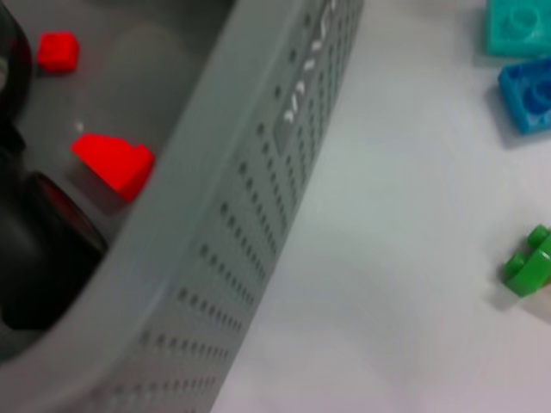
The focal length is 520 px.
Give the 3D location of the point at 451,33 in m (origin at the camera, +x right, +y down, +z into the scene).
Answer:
(0.089, -0.086, 0.259)

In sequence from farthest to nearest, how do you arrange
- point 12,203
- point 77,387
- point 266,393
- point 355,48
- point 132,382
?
1. point 355,48
2. point 266,393
3. point 12,203
4. point 132,382
5. point 77,387

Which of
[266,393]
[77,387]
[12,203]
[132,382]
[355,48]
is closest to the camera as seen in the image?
[77,387]

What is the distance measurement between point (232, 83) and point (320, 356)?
159 millimetres

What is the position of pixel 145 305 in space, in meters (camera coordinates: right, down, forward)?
(-0.017, 0.013, 0.073)

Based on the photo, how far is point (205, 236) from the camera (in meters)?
0.110

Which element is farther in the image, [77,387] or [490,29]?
[490,29]

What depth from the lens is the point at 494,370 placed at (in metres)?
0.212

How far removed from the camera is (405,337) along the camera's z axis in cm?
21.7

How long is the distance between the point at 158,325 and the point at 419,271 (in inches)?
5.86

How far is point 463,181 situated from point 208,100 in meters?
0.180

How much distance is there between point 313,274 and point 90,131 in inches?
5.09

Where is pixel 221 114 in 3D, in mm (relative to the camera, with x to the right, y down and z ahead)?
(-8, -15, 82)

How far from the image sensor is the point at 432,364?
214 mm

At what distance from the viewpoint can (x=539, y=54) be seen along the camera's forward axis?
0.249 meters

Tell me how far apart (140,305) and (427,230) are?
0.179 metres

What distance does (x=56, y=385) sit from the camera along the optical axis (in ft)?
0.213

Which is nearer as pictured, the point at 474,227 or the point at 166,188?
the point at 166,188

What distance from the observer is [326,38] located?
0.520ft

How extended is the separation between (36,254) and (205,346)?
0.225 feet

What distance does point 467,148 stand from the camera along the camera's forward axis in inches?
9.46

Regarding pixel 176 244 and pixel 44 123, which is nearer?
pixel 176 244

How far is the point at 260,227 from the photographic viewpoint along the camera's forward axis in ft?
0.515
